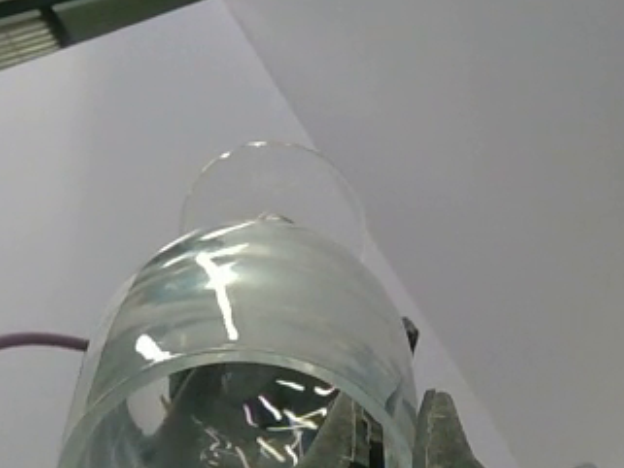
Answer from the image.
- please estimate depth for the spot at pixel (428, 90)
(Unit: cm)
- 89.6 centimeters, roughly.
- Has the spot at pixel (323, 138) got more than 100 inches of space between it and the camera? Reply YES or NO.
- NO
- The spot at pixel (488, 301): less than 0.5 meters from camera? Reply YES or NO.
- NO
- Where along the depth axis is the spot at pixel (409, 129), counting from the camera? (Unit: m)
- Roughly 0.953 meters from the viewpoint.
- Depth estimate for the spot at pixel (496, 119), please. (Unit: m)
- It's about 0.836 meters away.
